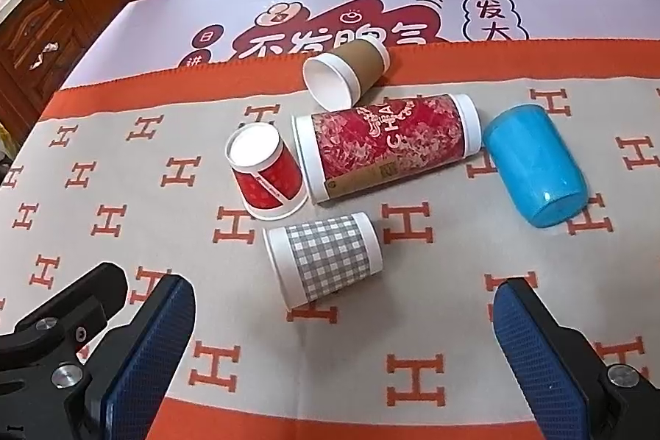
Prompt: Horizontally in the photo, is the path from the blue cup at <538, 169> to the grey checked paper cup at <317, 259> to the right or to the left? Answer in JSON.
Response: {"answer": "left"}

Prompt: To bring the tall red patterned cup at <354, 149> to the blue cup at <538, 169>, is the motion to the right or to the left in the image? Answer in JSON.
Response: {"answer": "right"}

Prompt: Is the grey checked paper cup at <317, 259> narrow enough for the fingers, given they open to 3 centimetres? Answer in JSON.
Response: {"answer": false}

Prompt: Does the tall red patterned cup at <354, 149> come in wider than 3 centimetres? Answer in JSON.
Response: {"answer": true}

Prompt: What vertical direction in the picture is the blue cup at <538, 169> from the grey checked paper cup at <317, 259>, up or down? Answer in JSON.
Response: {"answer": "up"}

Prompt: As seen in the frame, should the grey checked paper cup at <317, 259> be carried up or down to reach the tall red patterned cup at <354, 149>? Answer in JSON.
Response: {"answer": "up"}

